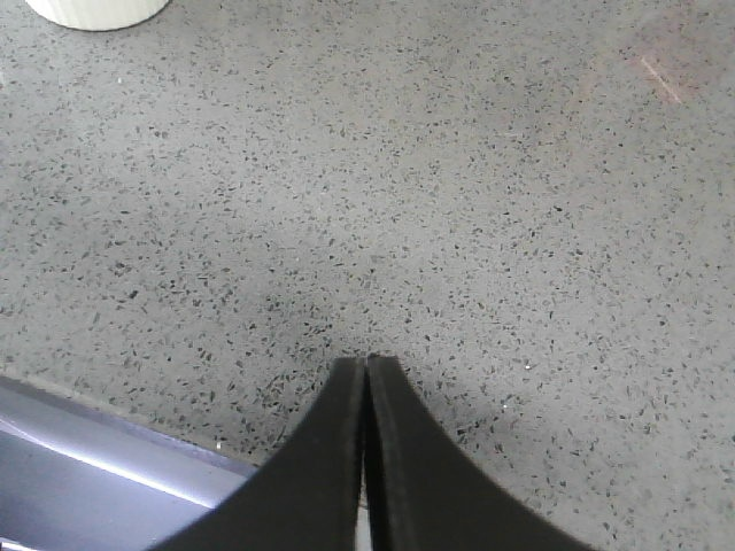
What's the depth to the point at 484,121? 290 mm
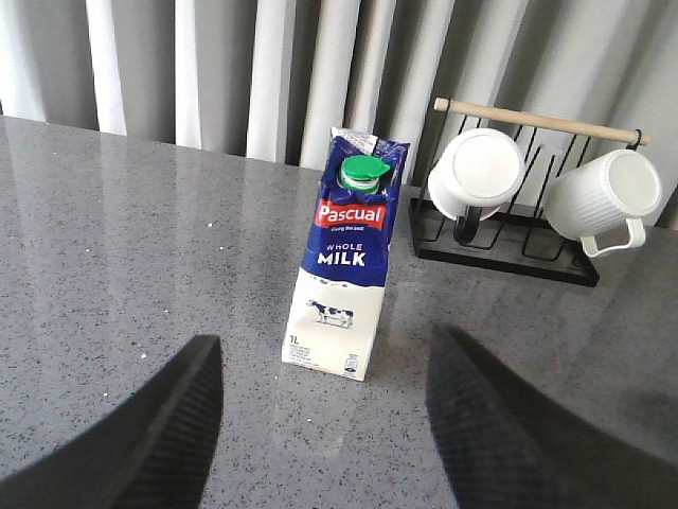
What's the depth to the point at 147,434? 75 mm
